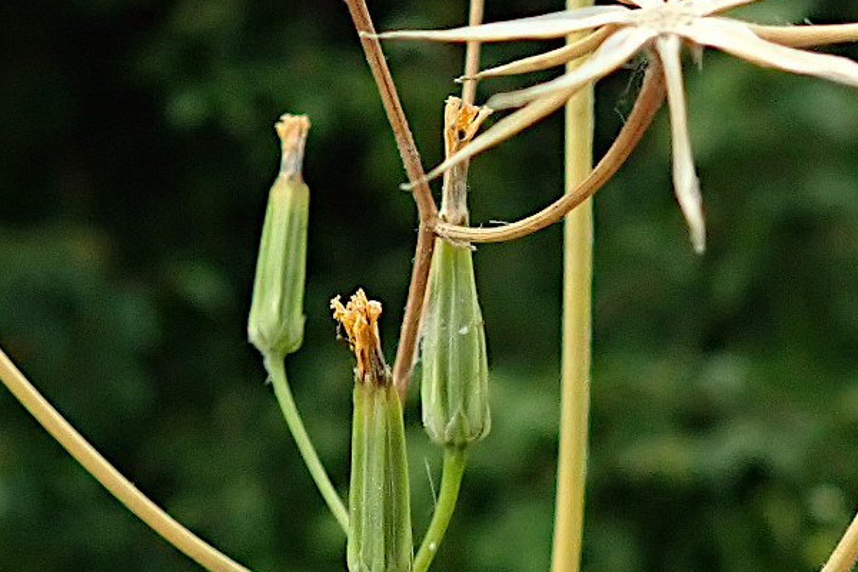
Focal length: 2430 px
- width across the elongated seed capsule seen at column 452, row 309: 0.002 m
- depth at the pale seed pod seen at column 373, row 458: 0.095 m
- length of the elongated seed capsule seen at column 452, row 309: 0.014 m
- the elongated seed capsule seen at column 452, row 309 depth from viewpoint: 0.098 m
